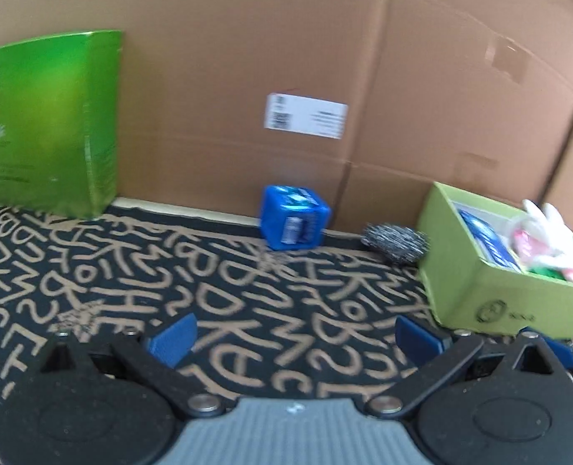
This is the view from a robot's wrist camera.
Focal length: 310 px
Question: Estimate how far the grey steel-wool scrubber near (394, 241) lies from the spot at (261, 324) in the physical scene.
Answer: 18.7 cm

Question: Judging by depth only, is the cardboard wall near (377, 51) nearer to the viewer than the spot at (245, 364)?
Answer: no

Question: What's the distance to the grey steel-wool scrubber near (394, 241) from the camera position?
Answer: 34.6 cm

